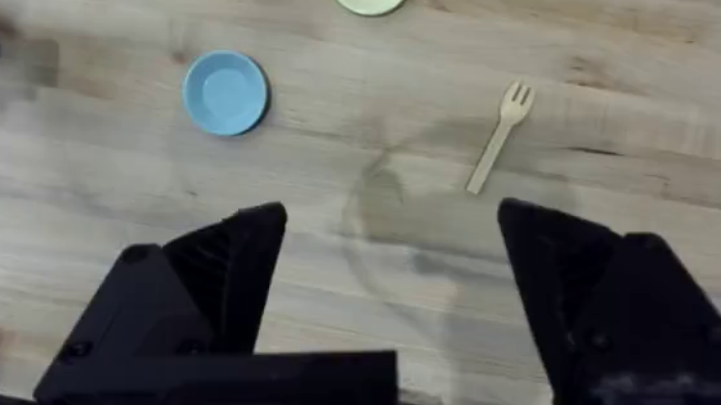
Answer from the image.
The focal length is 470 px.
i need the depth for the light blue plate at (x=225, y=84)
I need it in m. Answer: 0.444 m
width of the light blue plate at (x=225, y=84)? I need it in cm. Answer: 7.9 cm
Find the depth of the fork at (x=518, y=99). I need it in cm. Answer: 43.8 cm
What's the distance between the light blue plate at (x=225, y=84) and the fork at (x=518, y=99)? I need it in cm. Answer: 27.4 cm
